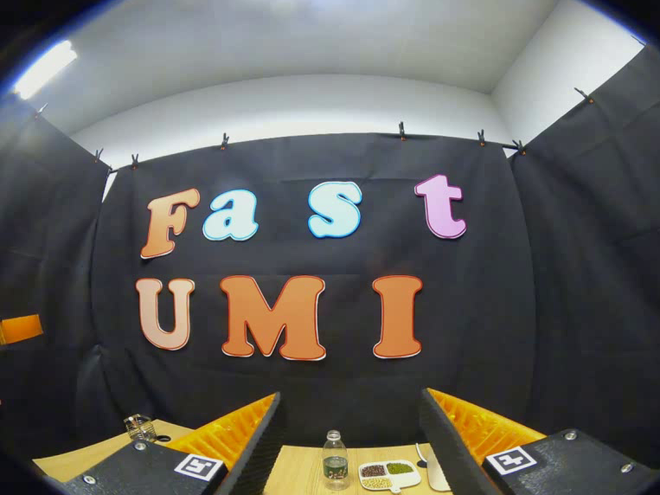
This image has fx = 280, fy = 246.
Does the camera see the spot at pixel (271,100) at a greater distance than the spot at pixel (294,250)?
A) Yes B) No
A
Pick the nearer of the spot at pixel (367,158) and the spot at pixel (507,118).
A) the spot at pixel (367,158) B) the spot at pixel (507,118)
A
Compare the depth of the spot at pixel (423,119) and the spot at pixel (250,360). Which is farther?
A) the spot at pixel (250,360) B) the spot at pixel (423,119)
B
how far away is the spot at pixel (461,94) from the spot at pixel (507,118)
A) 0.57 meters B) 1.01 meters
A
Need depth of the spot at pixel (461,94) from the camera.
A) 4.02 meters B) 1.14 meters C) 2.14 meters
C
Not the pixel distance, the real one: how far is the spot at pixel (271,100) from the spot at pixel (250,360)?
A) 0.36 meters B) 2.21 meters C) 0.66 meters D) 1.21 meters
B
Calculate the distance from the spot at pixel (367,158) to the spot at pixel (294,250).
A) 0.53 meters B) 0.85 meters C) 1.36 meters D) 0.33 meters
A
